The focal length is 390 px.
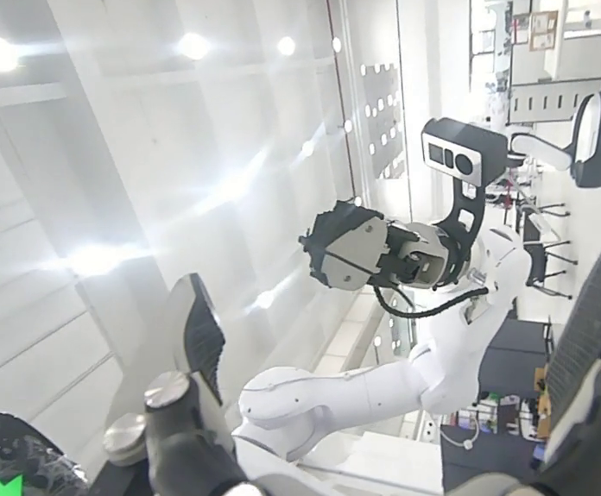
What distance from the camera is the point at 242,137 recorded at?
5586 mm

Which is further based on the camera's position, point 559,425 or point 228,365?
point 228,365

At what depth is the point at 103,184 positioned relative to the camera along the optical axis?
13.216 feet

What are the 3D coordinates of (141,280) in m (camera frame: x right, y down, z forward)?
(-1.528, 0.335, 4.423)

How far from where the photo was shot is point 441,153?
1.093 ft

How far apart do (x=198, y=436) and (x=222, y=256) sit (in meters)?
5.402

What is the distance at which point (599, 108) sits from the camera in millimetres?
2087

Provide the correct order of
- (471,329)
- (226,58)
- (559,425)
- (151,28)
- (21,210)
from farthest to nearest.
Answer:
(226,58), (151,28), (21,210), (471,329), (559,425)

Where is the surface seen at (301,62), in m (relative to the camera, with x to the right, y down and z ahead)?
(0.105, -3.114, 6.587)

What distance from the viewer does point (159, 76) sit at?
4443 millimetres

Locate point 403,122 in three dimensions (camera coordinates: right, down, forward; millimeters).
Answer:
(2191, -2593, 7674)

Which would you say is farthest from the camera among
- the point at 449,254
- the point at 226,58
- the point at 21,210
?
the point at 226,58

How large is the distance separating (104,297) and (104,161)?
1.270 m

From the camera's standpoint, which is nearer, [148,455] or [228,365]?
[148,455]

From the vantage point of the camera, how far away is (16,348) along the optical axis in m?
3.468

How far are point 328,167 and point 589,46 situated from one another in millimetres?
5087

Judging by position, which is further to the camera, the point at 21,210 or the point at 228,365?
the point at 228,365

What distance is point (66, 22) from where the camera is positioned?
3.657 meters

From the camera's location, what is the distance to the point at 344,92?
7468mm

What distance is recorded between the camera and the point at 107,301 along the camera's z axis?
13.780 feet

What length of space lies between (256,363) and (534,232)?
171.18 inches

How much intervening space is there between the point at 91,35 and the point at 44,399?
3086mm

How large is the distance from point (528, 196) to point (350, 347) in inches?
165.77
